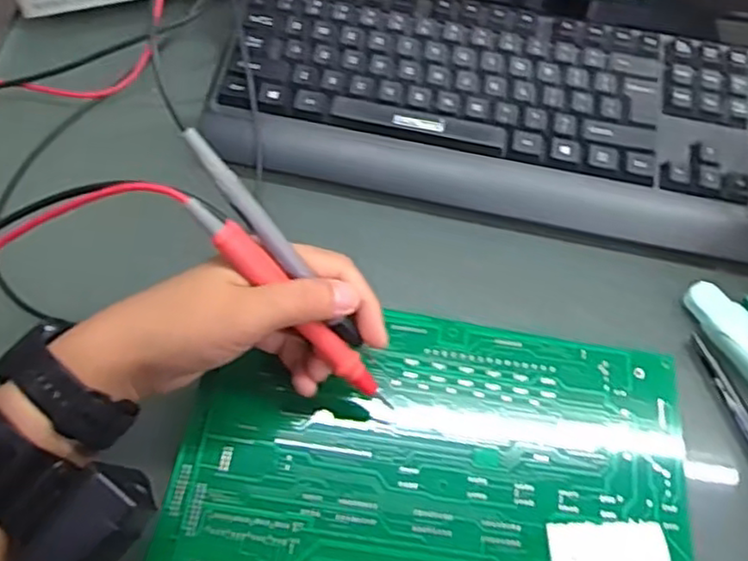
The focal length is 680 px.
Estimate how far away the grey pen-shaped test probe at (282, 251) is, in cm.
31.3
